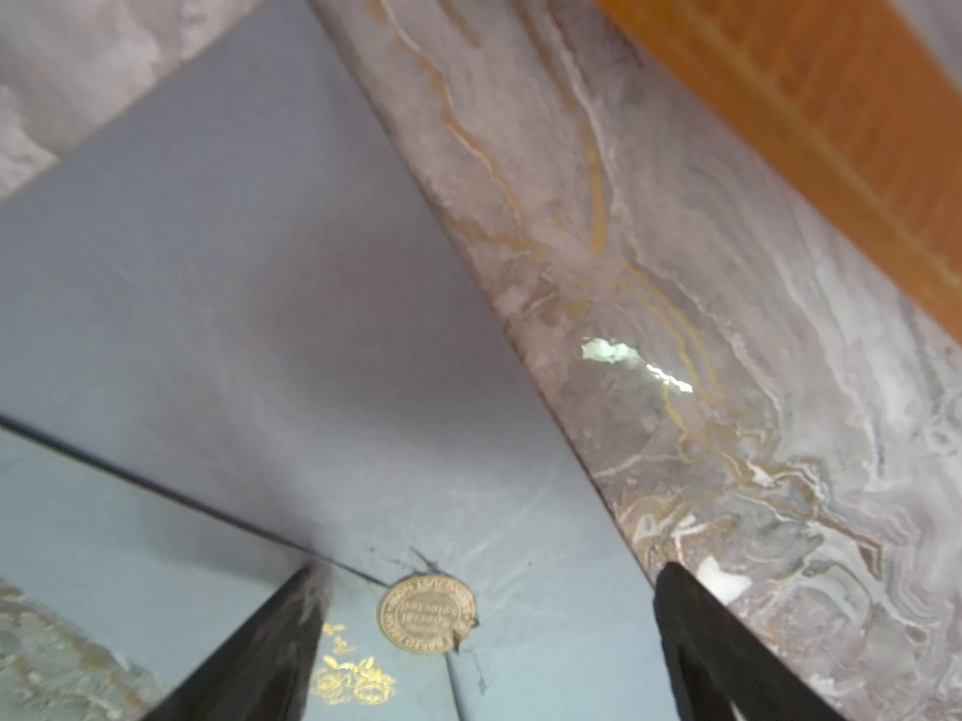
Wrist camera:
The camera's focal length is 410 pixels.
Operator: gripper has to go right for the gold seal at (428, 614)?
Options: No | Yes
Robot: No
